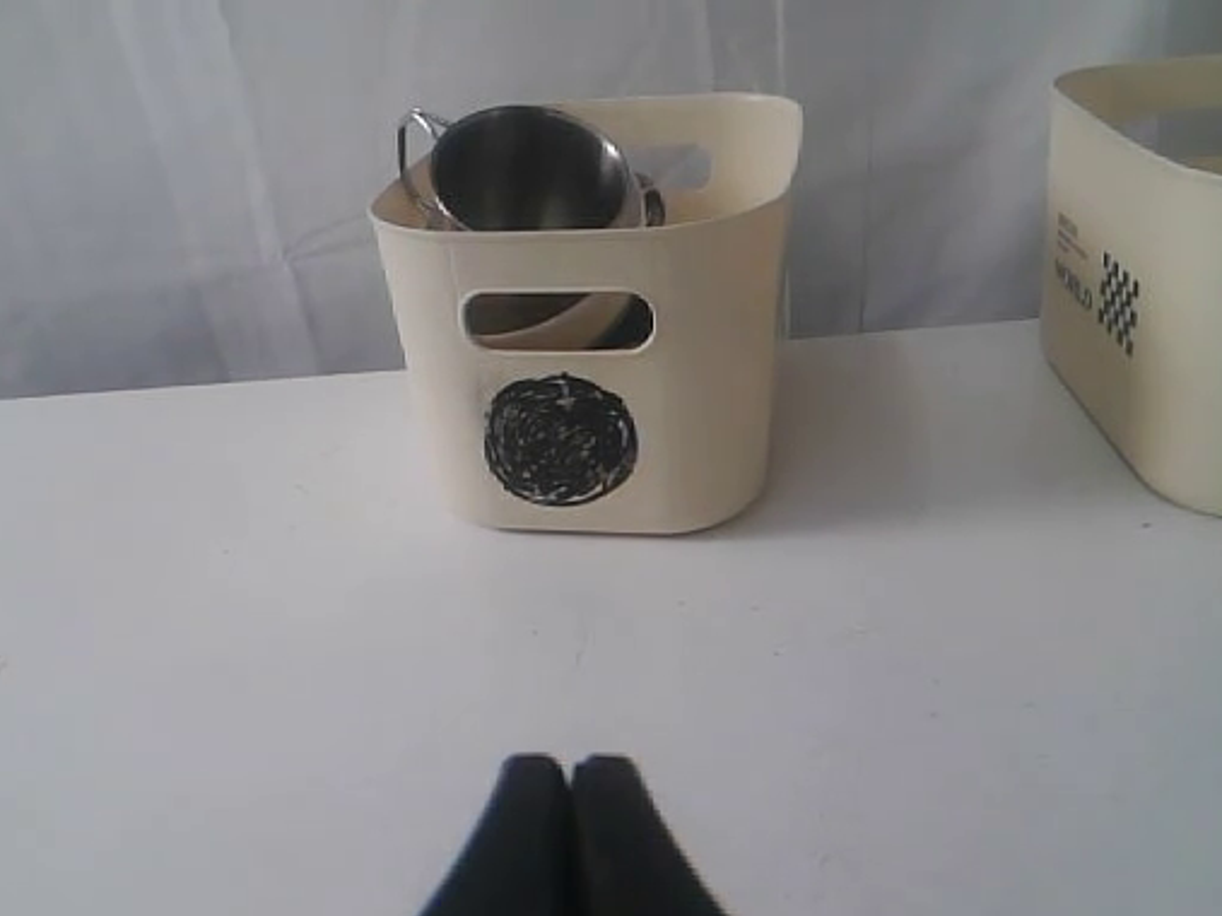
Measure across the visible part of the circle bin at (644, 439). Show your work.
Actual span ~ 15.7 cm
Opposite edges: (396, 314), (777, 314)
Span in pixels = 777 - 396 = 381 px
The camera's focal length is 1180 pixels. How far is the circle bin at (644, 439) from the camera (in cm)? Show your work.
Depth = focal length * actual span / span in pixels = 1180 * 15.7 / 381 = 48.6 cm
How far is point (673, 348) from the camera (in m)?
0.466
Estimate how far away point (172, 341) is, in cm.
79.8
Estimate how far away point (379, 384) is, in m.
0.711
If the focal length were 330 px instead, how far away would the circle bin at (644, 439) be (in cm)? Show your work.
Depth = focal length * actual span / span in pixels = 330 * 15.7 / 381 = 13.6 cm
